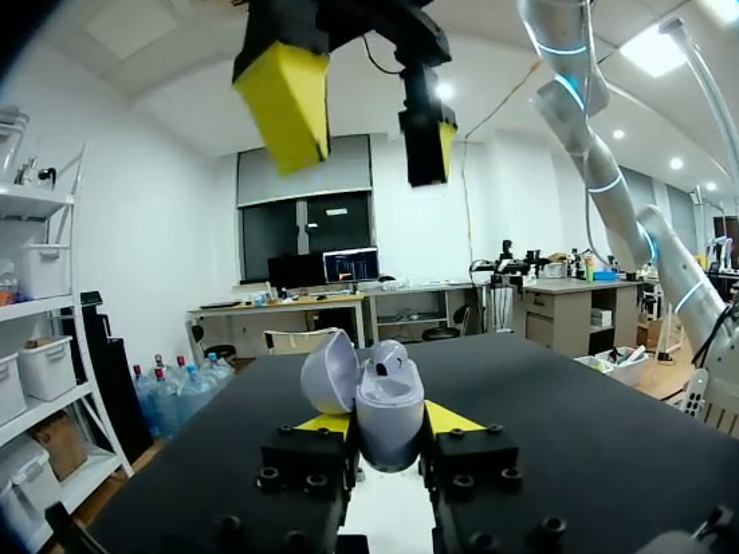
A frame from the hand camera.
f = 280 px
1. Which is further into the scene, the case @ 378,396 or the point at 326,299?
The point at 326,299
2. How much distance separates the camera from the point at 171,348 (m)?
1.91 metres
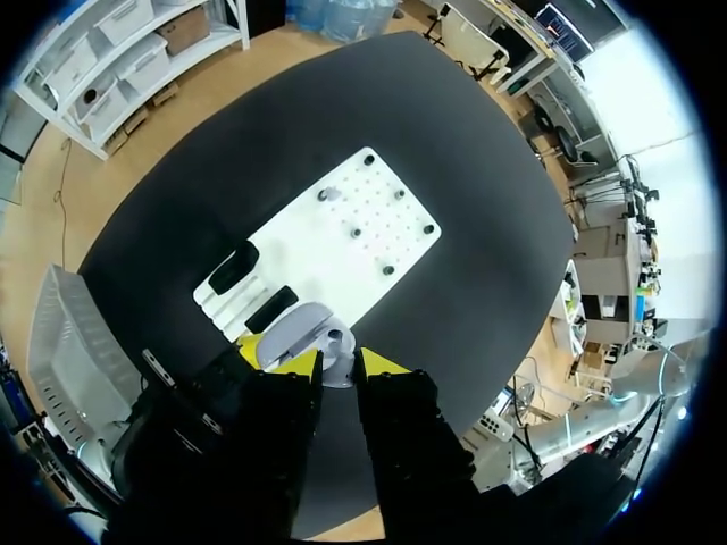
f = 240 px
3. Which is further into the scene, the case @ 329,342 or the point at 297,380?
The case @ 329,342
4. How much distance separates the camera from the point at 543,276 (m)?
0.37 metres
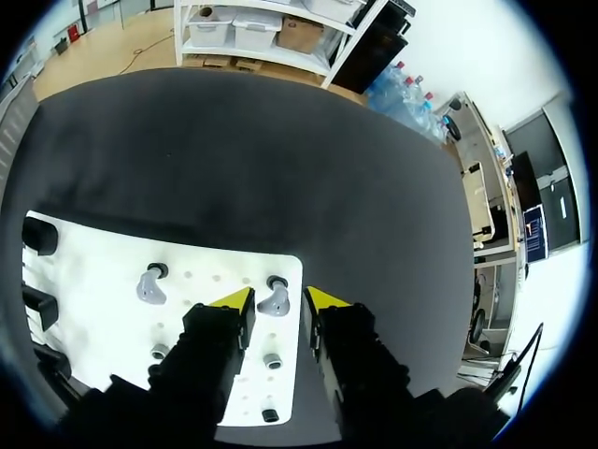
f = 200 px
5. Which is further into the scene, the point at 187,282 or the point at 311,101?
The point at 311,101
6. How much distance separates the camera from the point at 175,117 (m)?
0.14 metres
